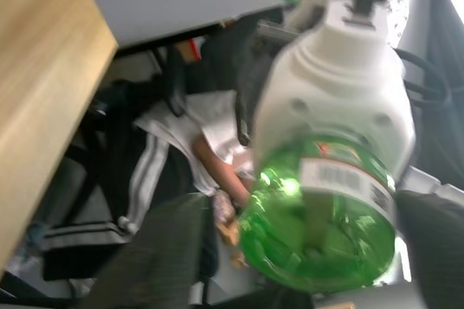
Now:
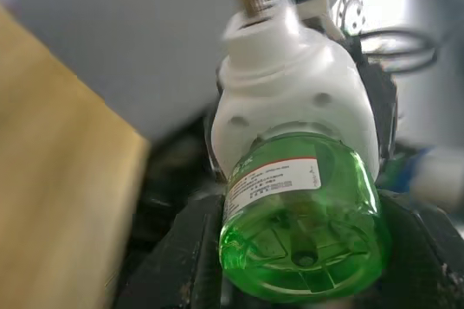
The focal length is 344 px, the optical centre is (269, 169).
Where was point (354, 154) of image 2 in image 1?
moved
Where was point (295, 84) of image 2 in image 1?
moved
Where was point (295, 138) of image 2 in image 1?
moved
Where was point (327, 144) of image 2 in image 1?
moved
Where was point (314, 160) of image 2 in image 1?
moved
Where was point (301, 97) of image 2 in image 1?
moved
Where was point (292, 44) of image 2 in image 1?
moved
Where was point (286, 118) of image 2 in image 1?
moved
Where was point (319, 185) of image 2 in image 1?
moved
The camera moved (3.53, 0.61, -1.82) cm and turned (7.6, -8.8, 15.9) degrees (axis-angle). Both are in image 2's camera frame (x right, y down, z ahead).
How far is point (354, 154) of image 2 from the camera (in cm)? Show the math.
Match in image 1: it moved, so can't triangulate
Estimated depth: about 8.9 cm
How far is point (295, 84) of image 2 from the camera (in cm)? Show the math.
Match in image 1: it moved, so can't triangulate
Estimated depth: about 9.7 cm
